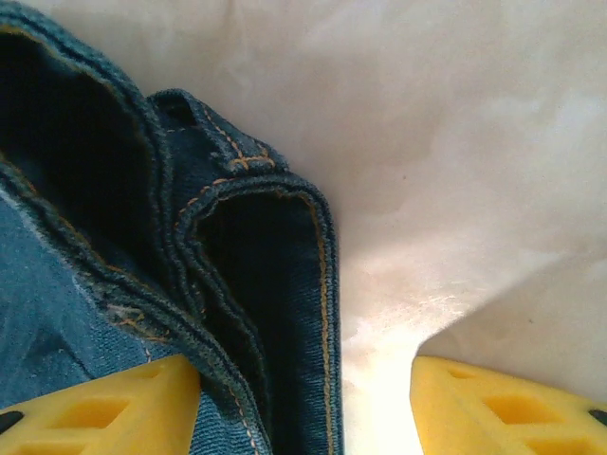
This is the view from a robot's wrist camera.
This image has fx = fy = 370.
the spot at column 421, row 40 range from camera:
69 mm.
depth reading for the spot at column 404, row 98:
74 mm.
the spot at column 236, row 297 depth estimate:
103 mm.
the spot at column 266, row 236 → the spot at column 493, row 168 length:
55 mm.
line length the spot at column 349, row 433 to the spot at column 236, row 297:
54 mm.
the spot at column 422, row 195 depth value:
77 mm.
